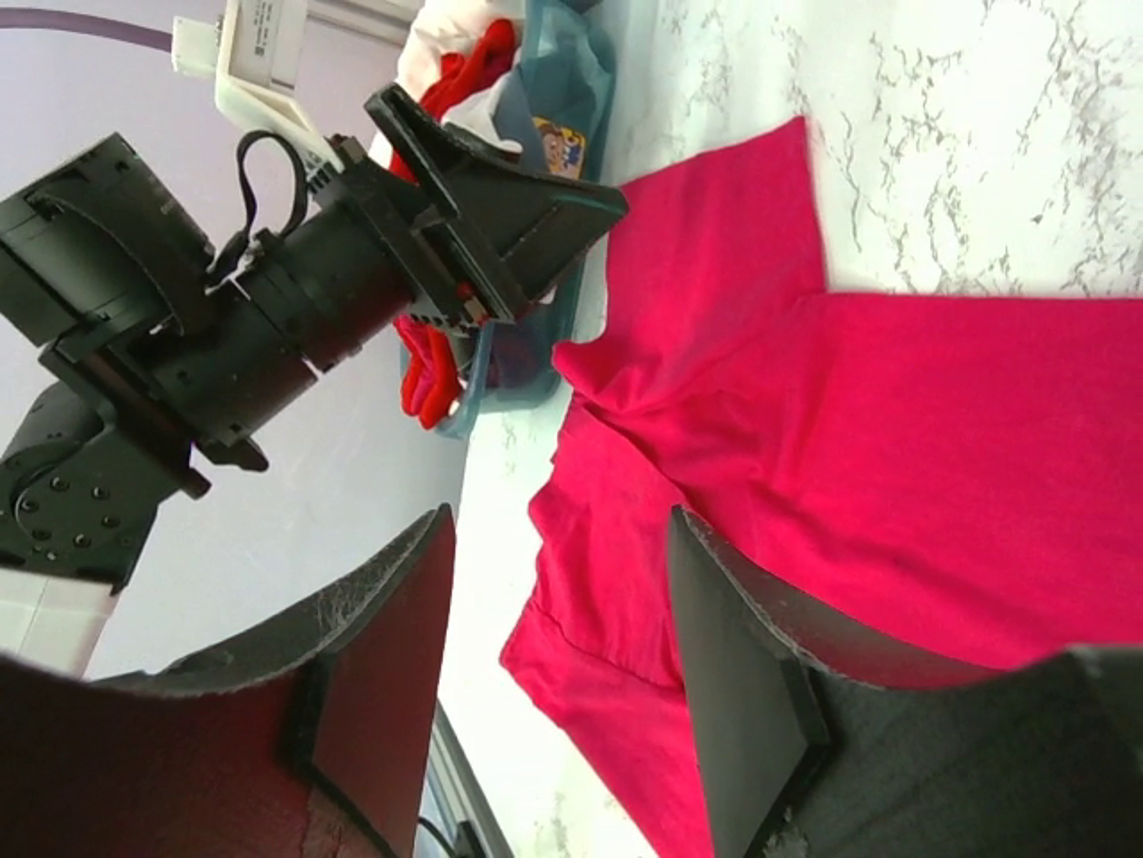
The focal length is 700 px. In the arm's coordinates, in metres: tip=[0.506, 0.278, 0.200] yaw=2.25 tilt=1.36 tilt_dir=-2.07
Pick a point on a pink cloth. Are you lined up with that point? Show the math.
Pink cloth: at (926, 460)
Where the gripper would land if it went straight down: (1032, 555)
Gap right in the image ≈ -0.034 m
Gap up in the image ≈ 0.040 m
Image right, in the arm's axes = (cos(yaw), sin(yaw)) = (cos(2.25), sin(2.25)) = (-0.628, 0.778)
Image up, in the arm's axes = (-sin(yaw), cos(yaw)) = (-0.778, -0.628)
Move = gap right * image right + gap up * image up = -0.034 * (-0.628, 0.778) + 0.040 * (-0.778, -0.628) = (-0.010, -0.052) m
Target = tip + move = (0.506, 0.278) + (-0.010, -0.052) = (0.496, 0.226) m
Distance to move = sqrt((-0.010)^2 + (-0.052)^2) = 0.053 m
Lined up (within 0.02 m)? 0.053 >= 0.02, so no
